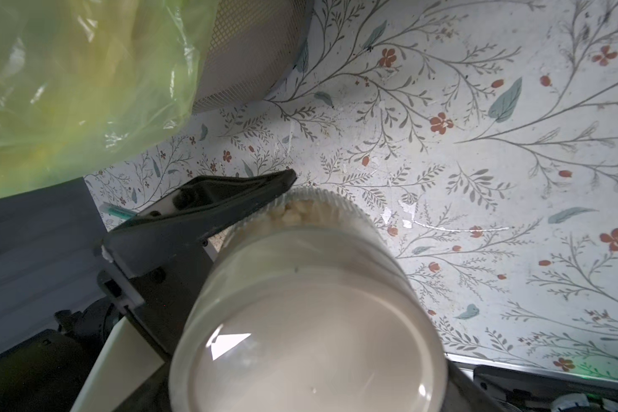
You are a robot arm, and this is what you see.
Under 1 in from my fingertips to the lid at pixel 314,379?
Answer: Yep.
